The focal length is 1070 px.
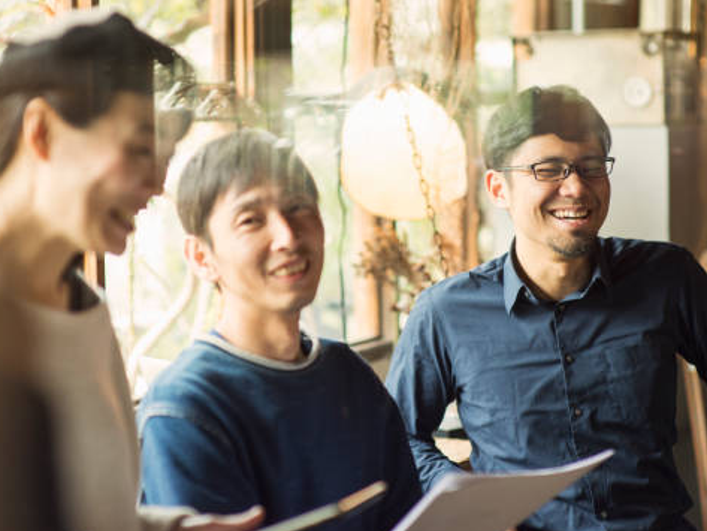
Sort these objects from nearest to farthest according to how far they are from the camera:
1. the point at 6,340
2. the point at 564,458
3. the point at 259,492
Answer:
the point at 6,340 → the point at 259,492 → the point at 564,458

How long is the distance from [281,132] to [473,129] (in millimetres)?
528

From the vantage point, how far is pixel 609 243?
60.9 inches

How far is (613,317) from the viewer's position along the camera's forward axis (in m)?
1.51

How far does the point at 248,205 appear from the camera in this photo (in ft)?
3.54

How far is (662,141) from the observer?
6.31 ft

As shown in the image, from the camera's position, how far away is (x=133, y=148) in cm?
92

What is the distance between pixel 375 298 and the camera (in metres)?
1.67

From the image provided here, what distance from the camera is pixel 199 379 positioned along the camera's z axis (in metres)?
1.05

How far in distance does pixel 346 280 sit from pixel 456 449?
34cm

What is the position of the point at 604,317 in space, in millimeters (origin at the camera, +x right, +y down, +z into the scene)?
(355, 74, 1504)

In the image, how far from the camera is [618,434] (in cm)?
149

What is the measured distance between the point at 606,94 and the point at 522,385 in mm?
534

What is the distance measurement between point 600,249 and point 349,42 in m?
0.48

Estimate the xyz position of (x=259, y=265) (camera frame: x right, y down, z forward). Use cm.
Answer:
(-9, 0, 108)

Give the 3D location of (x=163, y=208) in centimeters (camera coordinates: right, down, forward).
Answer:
(-19, -6, 105)

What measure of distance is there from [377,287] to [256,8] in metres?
0.52

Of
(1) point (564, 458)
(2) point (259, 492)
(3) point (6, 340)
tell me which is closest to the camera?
(3) point (6, 340)

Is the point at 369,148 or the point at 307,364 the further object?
the point at 369,148

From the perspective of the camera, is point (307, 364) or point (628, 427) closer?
point (307, 364)

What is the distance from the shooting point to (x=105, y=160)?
888 mm

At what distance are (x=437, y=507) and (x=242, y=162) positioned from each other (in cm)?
40
